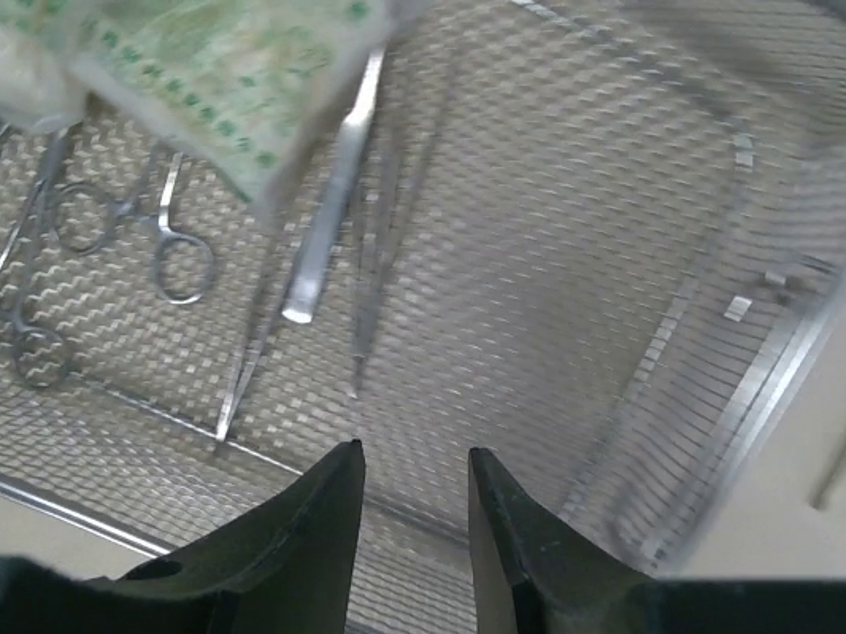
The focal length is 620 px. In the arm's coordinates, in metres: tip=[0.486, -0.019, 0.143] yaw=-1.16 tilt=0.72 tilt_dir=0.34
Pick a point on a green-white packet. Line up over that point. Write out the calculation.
Green-white packet: pixel (2, 51)
Where the gripper would land: (411, 381)
Error right in the picture ≈ -0.146 m
Error up in the picture ≈ 0.123 m
Picture right, in the arm's axes = (cos(yaw), sin(yaw)) = (cos(-1.16), sin(-1.16)) = (0.399, -0.917)
Picture up, in the arm's axes = (-sin(yaw), cos(yaw)) = (0.917, 0.399)
Move = error right × picture right + error up × picture up = -0.146 × (0.399, -0.917) + 0.123 × (0.917, 0.399) = (0.055, 0.183) m
New position = tip + move = (0.486, -0.019) + (0.055, 0.183) = (0.541, 0.164) m
Length of the move = √(0.055² + 0.183²) = 0.191 m
Lined up already (within 0.02 m)? 0.191 ≥ 0.02, so no
